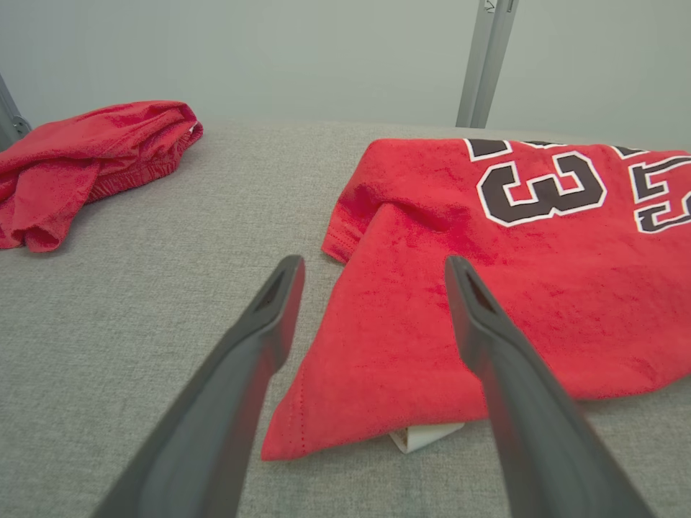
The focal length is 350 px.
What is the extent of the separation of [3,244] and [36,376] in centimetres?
12.7

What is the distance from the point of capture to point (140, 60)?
68.2 centimetres

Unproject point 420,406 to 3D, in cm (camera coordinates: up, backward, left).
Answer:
(-6.1, -14.6, -3.1)

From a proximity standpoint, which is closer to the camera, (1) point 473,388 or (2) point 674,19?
(1) point 473,388

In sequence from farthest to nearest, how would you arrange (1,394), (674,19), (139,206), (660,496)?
(674,19), (139,206), (1,394), (660,496)

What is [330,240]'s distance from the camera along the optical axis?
232 millimetres

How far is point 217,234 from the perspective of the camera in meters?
0.26

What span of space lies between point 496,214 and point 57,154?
31.1 centimetres

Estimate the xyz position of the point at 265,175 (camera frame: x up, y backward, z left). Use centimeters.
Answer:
(7.4, -31.4, 7.1)

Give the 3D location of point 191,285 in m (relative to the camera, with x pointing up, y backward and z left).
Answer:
(-0.016, -0.221, 0.095)

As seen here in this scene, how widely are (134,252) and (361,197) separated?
15.8 centimetres

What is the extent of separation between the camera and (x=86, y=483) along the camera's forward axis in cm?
15.3

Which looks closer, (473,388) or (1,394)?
(473,388)

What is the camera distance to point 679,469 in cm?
15.0

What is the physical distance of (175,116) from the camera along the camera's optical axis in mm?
305

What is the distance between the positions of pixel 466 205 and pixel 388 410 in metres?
0.13

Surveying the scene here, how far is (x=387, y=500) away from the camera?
149 millimetres

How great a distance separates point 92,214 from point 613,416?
0.37m

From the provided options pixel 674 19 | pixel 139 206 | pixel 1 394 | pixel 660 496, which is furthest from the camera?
pixel 674 19

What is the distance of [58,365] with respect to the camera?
18.6 cm

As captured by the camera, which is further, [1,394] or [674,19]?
[674,19]

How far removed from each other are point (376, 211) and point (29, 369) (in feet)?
0.68

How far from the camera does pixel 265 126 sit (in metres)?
0.41
